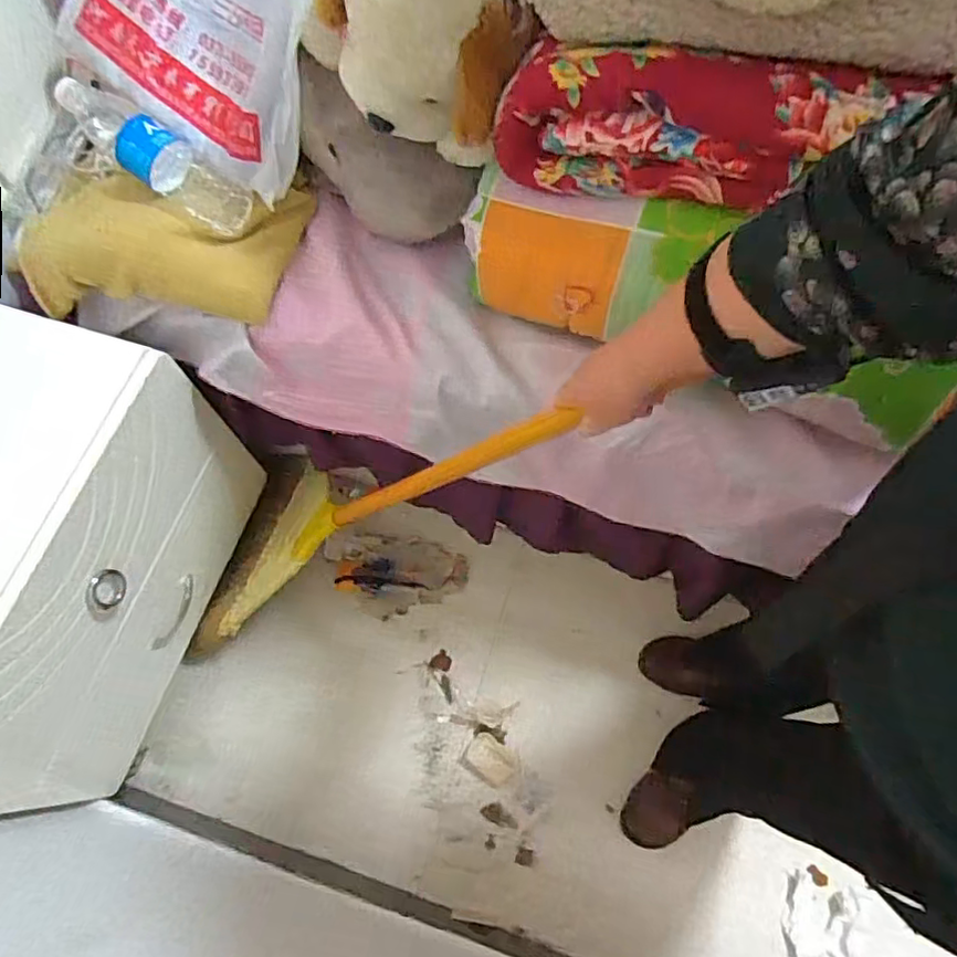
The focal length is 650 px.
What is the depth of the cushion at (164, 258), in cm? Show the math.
Edges: (16, 245), (297, 251)
Real span: about 31.9 cm
Span in the image = sqrt((297 - 16)^2 + (251 - 245)^2) = 281 px
Distance = focal length * real span / span in the image = 650 * 31.9 / 281 = 73.8 cm
